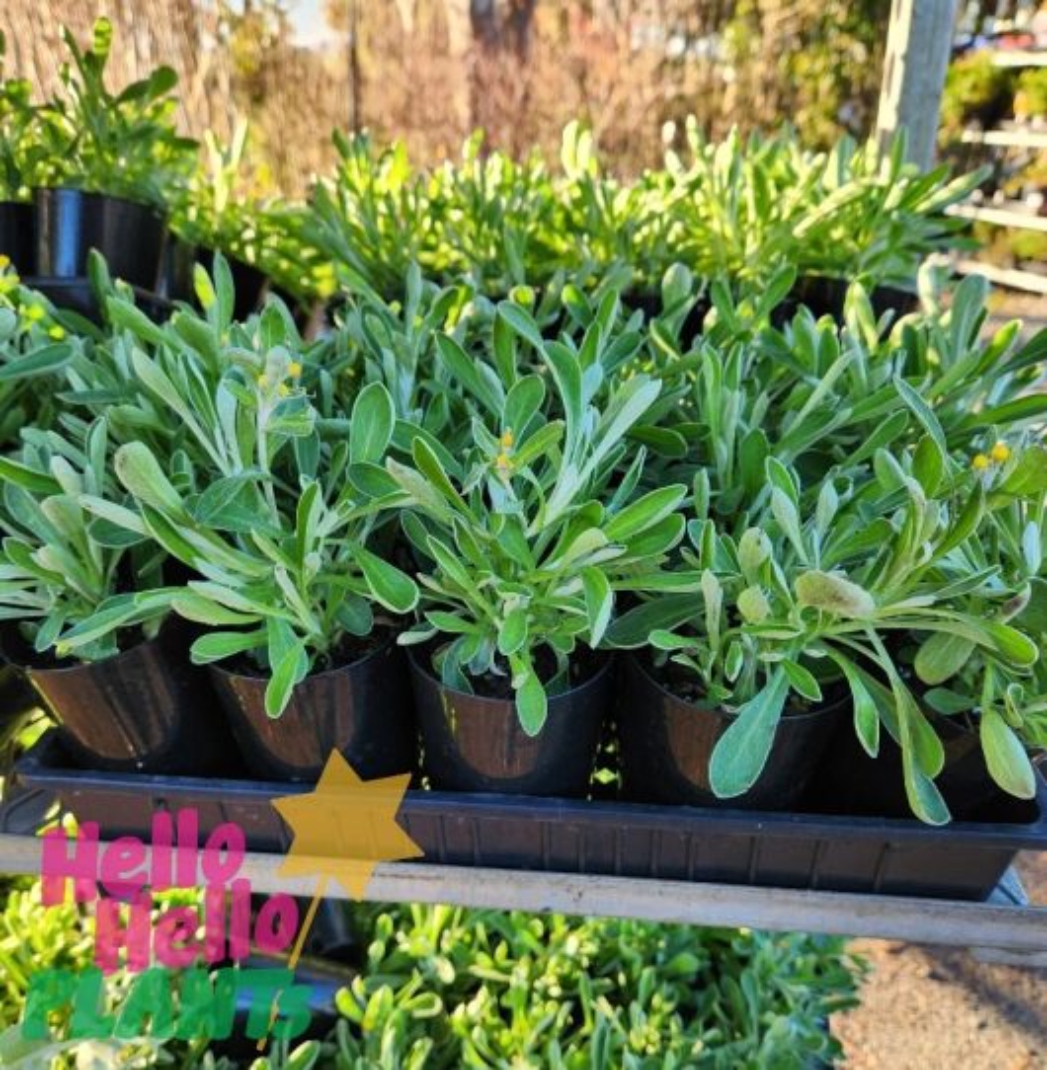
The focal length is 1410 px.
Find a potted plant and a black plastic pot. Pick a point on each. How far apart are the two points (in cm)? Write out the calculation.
Potted plant: at (530, 563), depth ≈ 48.1 cm
Black plastic pot: at (694, 739), depth ≈ 50.1 cm
Offset across the image ≈ 8.6 cm
Depth offset = 50.1 - 48.1 = 2.0 cm
Distance = sqrt(offset across the image^2 + depth offset^2) = sqrt(8.6^2 + 2.0^2) = 8.8 cm
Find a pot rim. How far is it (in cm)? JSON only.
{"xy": [510, 701], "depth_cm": 49.5}
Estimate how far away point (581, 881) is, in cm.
52.0
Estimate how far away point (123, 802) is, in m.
0.530
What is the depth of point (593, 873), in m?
0.526
